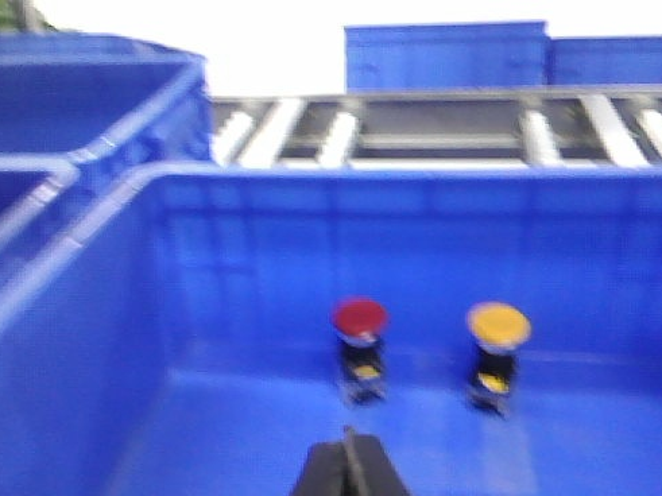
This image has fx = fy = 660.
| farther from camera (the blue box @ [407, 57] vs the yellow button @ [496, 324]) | The blue box. |
